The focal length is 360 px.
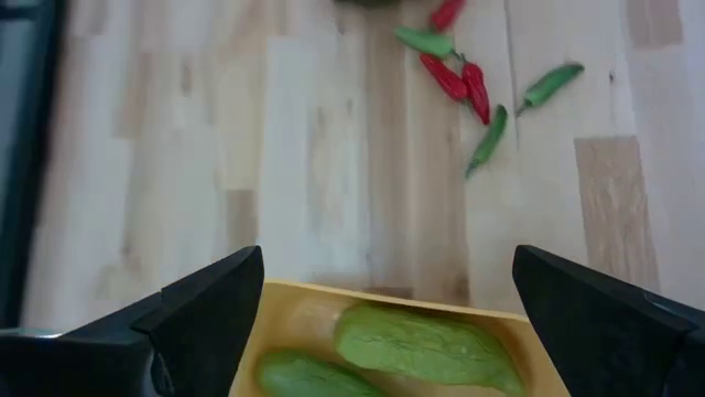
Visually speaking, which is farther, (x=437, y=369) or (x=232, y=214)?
(x=232, y=214)

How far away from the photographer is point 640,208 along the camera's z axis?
26.8 centimetres

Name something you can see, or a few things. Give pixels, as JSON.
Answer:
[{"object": "yellow basket", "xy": [329, 298]}]

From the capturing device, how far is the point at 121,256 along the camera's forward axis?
0.327m

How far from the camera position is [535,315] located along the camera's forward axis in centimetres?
9.6

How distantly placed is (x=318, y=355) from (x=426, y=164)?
0.574 feet

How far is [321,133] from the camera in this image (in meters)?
0.318

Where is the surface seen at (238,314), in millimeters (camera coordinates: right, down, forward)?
(-30, 28, 90)

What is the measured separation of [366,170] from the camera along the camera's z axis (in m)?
0.306

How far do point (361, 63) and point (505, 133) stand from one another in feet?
0.459

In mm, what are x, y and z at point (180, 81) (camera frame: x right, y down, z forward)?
(-174, -119, 350)

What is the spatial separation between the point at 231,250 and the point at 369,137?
15.6cm

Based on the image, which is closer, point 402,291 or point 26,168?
point 402,291

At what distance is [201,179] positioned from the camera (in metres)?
0.328

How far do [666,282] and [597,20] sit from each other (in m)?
0.217

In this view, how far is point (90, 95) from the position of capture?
1.190 ft

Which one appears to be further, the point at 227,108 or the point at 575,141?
the point at 227,108

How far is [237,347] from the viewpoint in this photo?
9.0 centimetres
